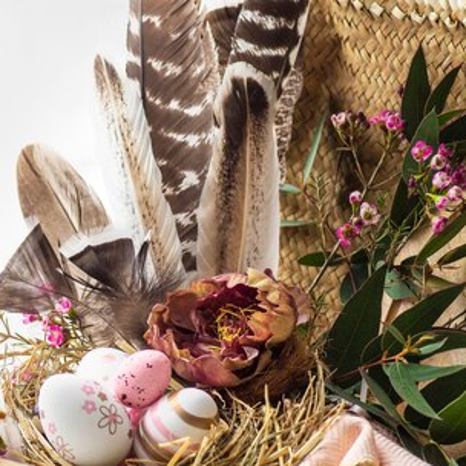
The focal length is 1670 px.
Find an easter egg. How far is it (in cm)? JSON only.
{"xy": [85, 422], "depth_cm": 86.0}
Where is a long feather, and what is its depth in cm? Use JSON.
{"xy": [138, 175], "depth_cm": 97.1}
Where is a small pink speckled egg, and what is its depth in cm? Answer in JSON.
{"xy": [143, 379], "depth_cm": 89.0}
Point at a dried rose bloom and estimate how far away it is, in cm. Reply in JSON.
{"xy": [226, 325], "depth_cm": 90.7}
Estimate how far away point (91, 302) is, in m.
0.960
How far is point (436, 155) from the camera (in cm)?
93.7
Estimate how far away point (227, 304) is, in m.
0.912
